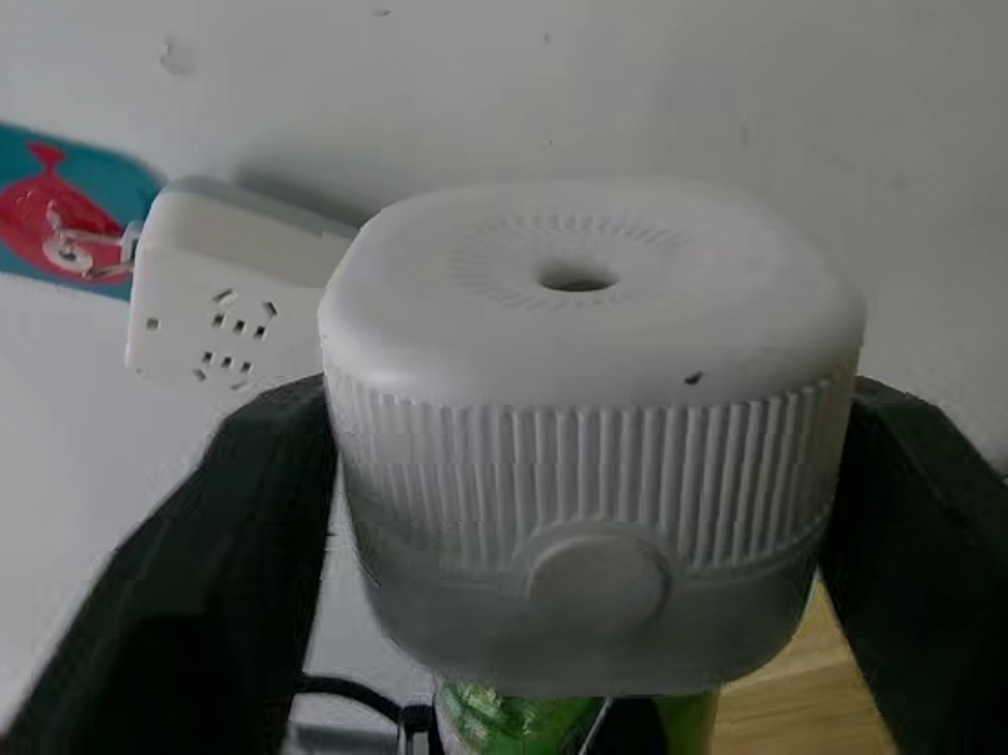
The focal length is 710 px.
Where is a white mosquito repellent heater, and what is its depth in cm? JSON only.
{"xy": [587, 409], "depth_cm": 6.4}
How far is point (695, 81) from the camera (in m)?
0.196
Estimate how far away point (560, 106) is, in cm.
20.5
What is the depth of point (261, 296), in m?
0.210
